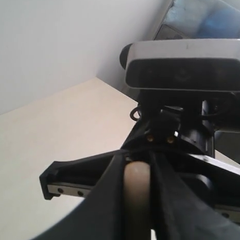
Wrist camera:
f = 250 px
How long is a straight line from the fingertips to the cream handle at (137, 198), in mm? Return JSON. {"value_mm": 34}
